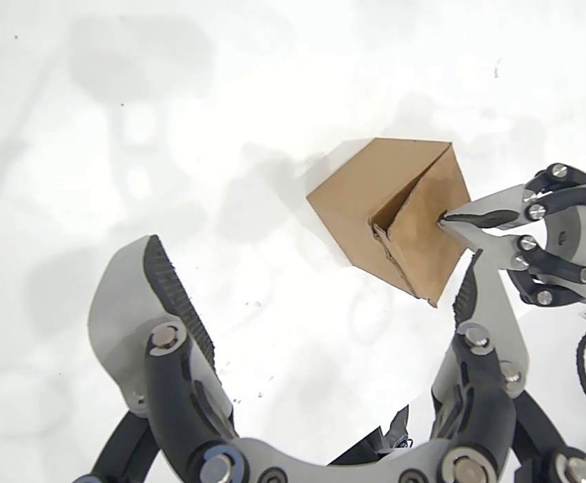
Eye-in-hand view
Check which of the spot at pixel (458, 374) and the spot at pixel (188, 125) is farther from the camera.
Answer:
the spot at pixel (188, 125)
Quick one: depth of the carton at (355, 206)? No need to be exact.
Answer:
8 inches
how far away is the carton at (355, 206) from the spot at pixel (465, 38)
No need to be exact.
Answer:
8 inches
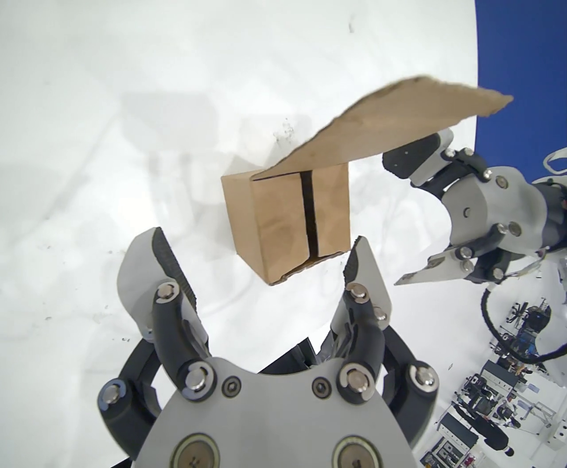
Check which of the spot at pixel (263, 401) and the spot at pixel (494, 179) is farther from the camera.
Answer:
the spot at pixel (494, 179)
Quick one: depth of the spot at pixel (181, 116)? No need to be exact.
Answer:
7 inches
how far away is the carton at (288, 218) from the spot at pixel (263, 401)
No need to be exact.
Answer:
4 inches
